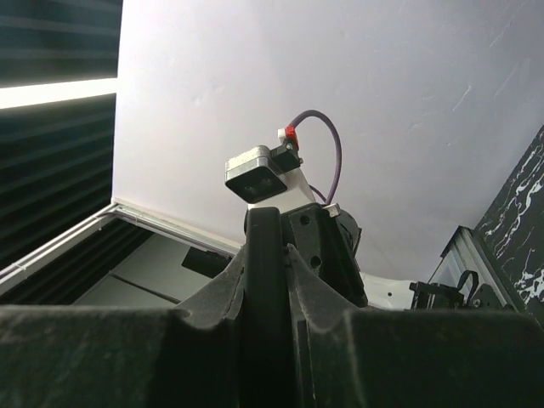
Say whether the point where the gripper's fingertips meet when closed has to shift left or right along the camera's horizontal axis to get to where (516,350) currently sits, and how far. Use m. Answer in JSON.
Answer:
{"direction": "right", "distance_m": 0.025}

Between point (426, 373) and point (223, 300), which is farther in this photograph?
point (223, 300)

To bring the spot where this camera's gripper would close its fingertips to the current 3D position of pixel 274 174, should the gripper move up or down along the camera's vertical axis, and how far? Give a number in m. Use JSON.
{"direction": "up", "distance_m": 0.045}

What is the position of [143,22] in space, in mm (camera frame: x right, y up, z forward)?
(-308, 440, 785)

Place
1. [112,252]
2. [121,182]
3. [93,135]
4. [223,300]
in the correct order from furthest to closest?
1. [112,252]
2. [93,135]
3. [121,182]
4. [223,300]

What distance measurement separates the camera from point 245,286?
9.6 centimetres

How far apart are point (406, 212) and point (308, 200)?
2.004ft

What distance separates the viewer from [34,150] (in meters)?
2.158

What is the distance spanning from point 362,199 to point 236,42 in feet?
1.545

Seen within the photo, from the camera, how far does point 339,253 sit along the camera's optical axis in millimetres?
267

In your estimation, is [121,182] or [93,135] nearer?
[121,182]

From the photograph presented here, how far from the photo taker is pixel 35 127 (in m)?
2.091

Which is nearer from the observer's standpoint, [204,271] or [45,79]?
[204,271]

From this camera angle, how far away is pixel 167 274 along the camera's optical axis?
3510 mm

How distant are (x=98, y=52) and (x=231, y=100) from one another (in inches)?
80.63

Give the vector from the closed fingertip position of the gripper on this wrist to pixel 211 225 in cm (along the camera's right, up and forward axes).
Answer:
(-17.7, -3.3, 82.3)

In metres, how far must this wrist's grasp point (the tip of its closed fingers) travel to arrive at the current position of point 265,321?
0.062

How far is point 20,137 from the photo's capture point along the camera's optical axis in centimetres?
203.0

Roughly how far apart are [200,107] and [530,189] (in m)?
0.723

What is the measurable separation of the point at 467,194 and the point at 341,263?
0.633 m

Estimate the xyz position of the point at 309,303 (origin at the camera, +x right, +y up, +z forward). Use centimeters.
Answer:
(0.9, -2.3, 8.2)

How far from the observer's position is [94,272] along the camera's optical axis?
329.7 centimetres

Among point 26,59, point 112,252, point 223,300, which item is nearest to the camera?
point 223,300

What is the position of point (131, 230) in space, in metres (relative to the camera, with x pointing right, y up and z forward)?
(-1.555, -0.257, 3.660)

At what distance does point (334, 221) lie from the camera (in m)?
0.269

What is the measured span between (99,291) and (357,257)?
3075 mm

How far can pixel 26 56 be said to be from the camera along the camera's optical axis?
1883 millimetres
